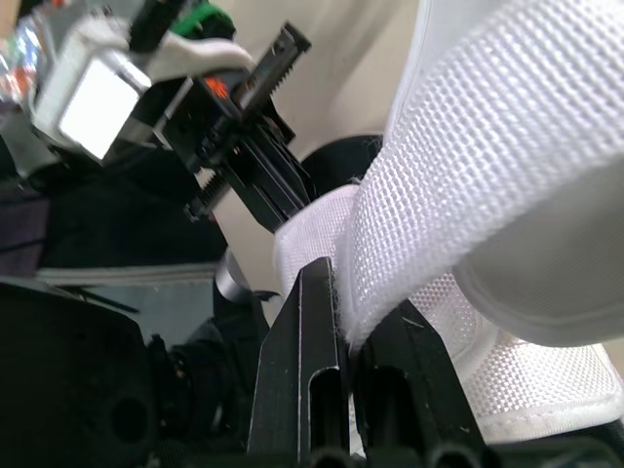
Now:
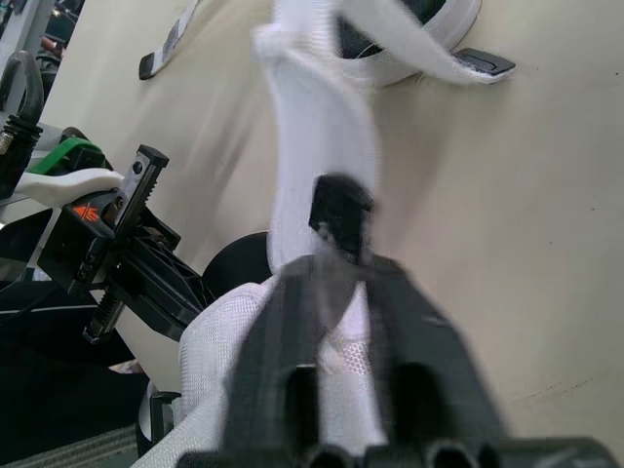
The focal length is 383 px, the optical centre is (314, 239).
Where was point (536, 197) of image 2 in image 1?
out of view
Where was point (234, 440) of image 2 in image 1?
on the gripper
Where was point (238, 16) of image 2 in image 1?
out of view
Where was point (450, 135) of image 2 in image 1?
out of view
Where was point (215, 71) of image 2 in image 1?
out of view
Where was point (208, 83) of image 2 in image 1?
out of view
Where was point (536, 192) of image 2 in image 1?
out of view
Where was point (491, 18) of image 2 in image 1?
out of view
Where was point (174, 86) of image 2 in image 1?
out of view
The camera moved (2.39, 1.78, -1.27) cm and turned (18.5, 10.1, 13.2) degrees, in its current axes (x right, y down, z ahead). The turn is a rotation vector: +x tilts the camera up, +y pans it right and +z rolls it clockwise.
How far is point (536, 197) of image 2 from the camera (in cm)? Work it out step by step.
Match in image 1: out of view, so can't triangulate
Estimated depth ~ 12.7 cm
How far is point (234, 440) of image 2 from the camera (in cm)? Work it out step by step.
Match in image 1: it moves with the camera, so can't triangulate
Estimated depth ~ 5.9 cm
